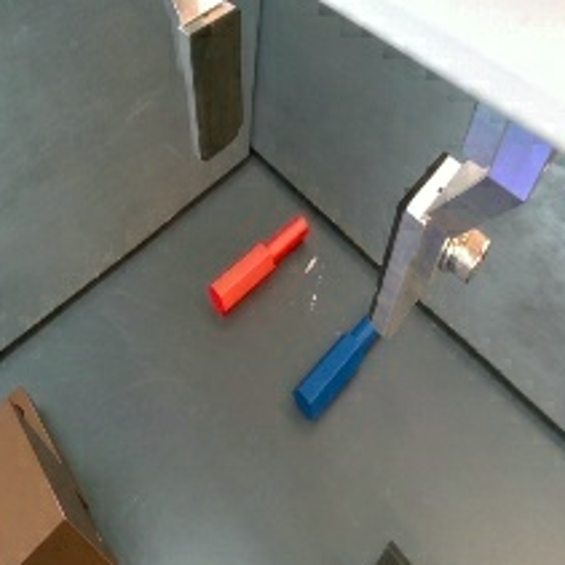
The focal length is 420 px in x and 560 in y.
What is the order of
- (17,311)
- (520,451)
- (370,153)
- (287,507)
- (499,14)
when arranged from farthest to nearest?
(370,153) > (17,311) > (520,451) > (287,507) > (499,14)

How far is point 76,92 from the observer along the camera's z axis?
33.9 centimetres

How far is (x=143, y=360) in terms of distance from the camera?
1.065ft

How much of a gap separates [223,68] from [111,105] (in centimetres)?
24.4

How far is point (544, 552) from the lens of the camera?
26.8cm

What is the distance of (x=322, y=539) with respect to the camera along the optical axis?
267 millimetres

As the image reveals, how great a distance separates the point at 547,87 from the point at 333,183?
0.341 m

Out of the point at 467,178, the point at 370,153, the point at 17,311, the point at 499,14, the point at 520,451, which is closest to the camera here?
the point at 499,14

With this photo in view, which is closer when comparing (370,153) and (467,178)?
(467,178)

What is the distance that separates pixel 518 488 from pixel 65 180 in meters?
0.382

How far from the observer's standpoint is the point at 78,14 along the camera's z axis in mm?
336

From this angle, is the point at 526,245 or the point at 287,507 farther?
the point at 526,245

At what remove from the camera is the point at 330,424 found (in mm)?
305

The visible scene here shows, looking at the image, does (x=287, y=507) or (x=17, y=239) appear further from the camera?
(x=17, y=239)

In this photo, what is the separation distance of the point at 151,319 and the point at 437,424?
0.232 metres

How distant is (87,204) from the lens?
1.146ft

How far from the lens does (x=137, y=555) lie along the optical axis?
25.7cm

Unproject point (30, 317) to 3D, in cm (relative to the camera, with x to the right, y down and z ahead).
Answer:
(-20.2, 2.1, 32.7)

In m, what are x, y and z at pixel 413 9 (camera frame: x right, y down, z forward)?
(0.022, -0.034, 0.071)

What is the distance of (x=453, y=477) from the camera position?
0.948 ft

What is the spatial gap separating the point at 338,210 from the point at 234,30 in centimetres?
25.7

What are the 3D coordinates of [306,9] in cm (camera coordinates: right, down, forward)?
(2.3, -19.8, 41.0)
